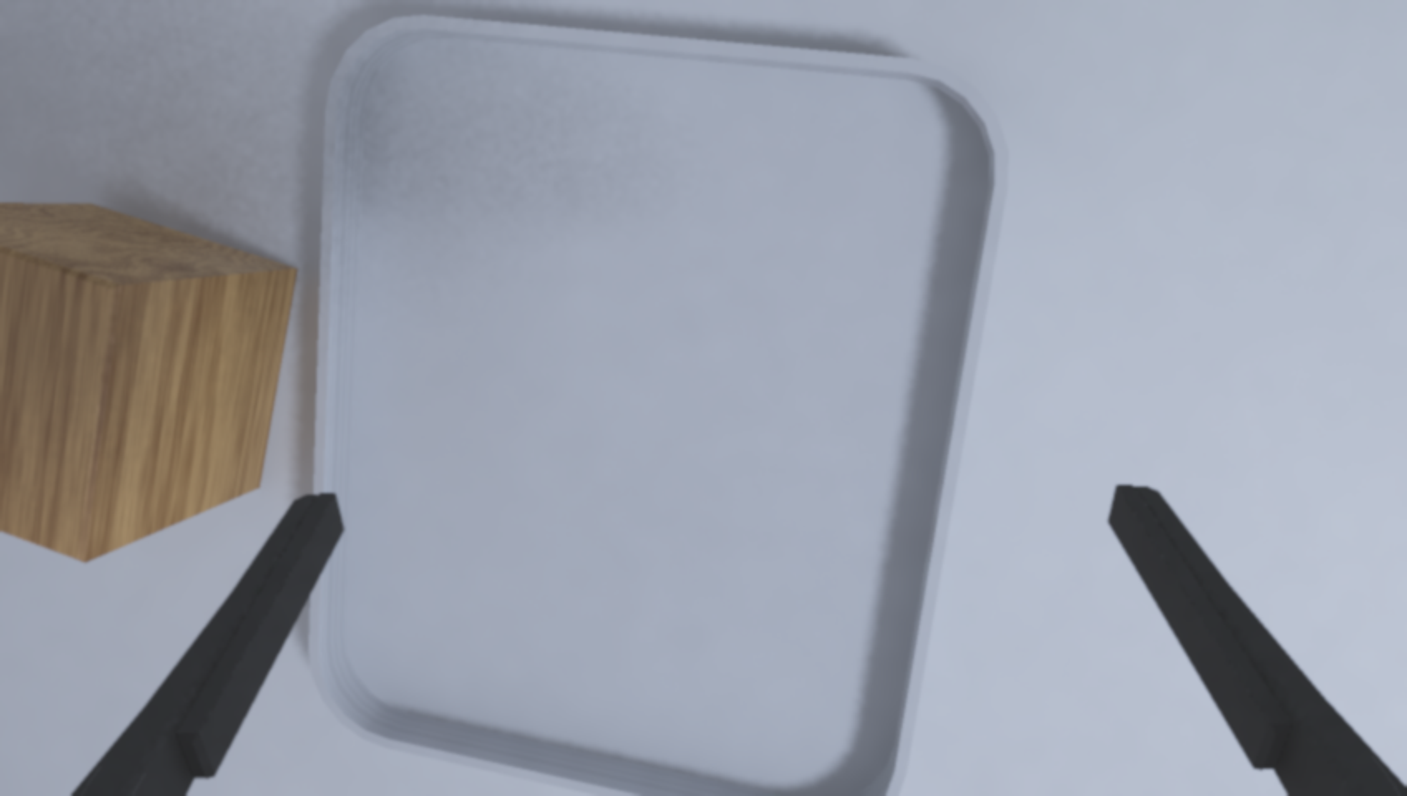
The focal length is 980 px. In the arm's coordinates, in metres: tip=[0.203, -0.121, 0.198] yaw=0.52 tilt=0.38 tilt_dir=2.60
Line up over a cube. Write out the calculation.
Cube: pixel (130, 373)
Spot straight below the gripper: (810, 361)
Offset right in the image ~ -0.119 m
Offset up in the image ~ 0.003 m
Image right, in the arm's axes = (cos(yaw), sin(yaw)) = (cos(0.52), sin(0.52)) = (0.868, 0.497)
Image up, in the arm's axes = (-sin(yaw), cos(yaw)) = (-0.497, 0.868)
Move = offset right * image right + offset up * image up = -0.119 * (0.868, 0.497) + 0.003 * (-0.497, 0.868) = (-0.105, -0.057) m
Target = tip + move = (0.203, -0.121) + (-0.105, -0.057) = (0.098, -0.178) m
Length of the move = sqrt((-0.105)**2 + (-0.057)**2) = 0.119 m
Already lined up (within 0.02 m)? 0.119 >= 0.02, so no
